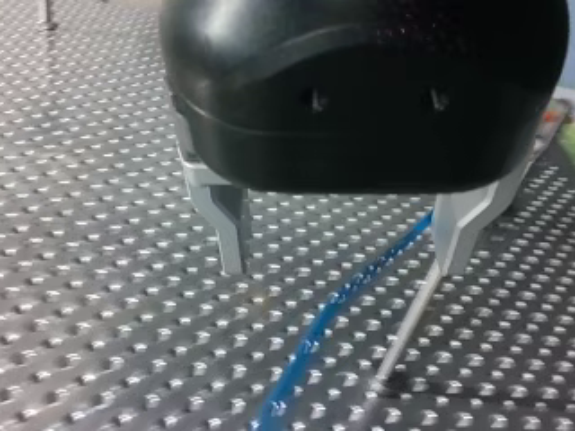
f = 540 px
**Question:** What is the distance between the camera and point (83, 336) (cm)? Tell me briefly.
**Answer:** Roughly 27.6 centimeters.

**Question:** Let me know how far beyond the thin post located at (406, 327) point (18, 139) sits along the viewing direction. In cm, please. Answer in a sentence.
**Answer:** It's 14.0 centimeters farther away.

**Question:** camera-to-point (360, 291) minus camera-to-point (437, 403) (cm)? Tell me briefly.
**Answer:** Looks like 5.2 centimeters.

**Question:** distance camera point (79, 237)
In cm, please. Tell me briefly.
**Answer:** Estimated at 33.2 centimeters.

